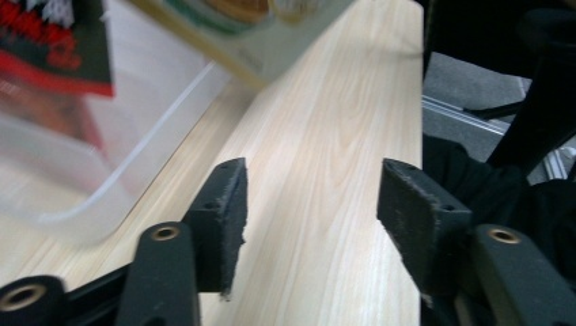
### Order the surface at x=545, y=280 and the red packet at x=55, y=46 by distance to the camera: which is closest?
surface at x=545, y=280

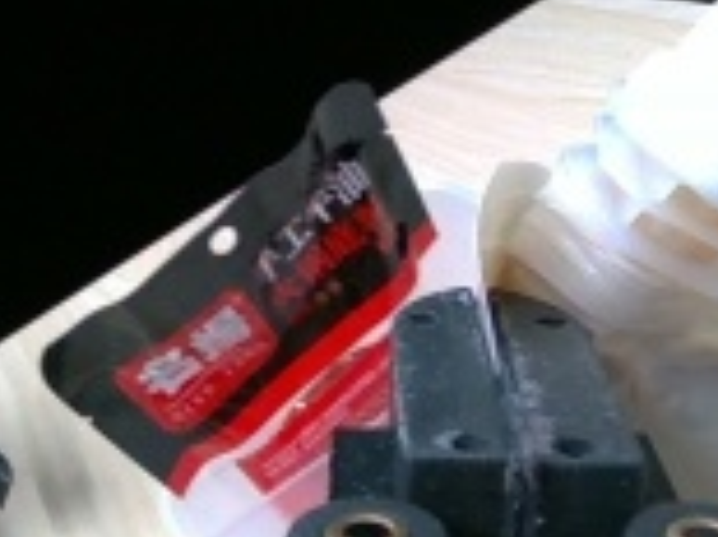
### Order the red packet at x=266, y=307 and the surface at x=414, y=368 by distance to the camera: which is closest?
surface at x=414, y=368

